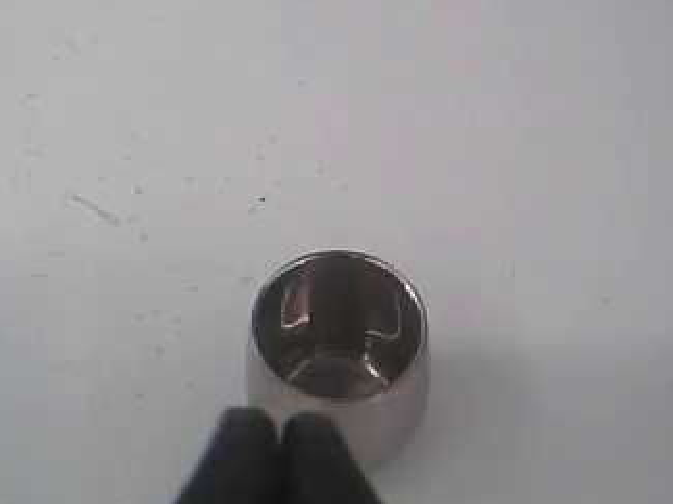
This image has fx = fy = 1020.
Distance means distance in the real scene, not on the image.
- distance pixel 630,344 to pixel 205,419: 19 cm
- more distant of pixel 205,419 / pixel 280,107: pixel 280,107
- pixel 611,323 distance from viewpoint: 48 cm
- pixel 411,255 camera distance: 50 cm
- closer to camera (pixel 499,13 vs pixel 630,344): pixel 630,344
- line length pixel 499,13 to pixel 642,342: 23 cm
- real distance pixel 411,255 to pixel 611,323: 10 cm
- depth reading for pixel 642,342: 47 cm
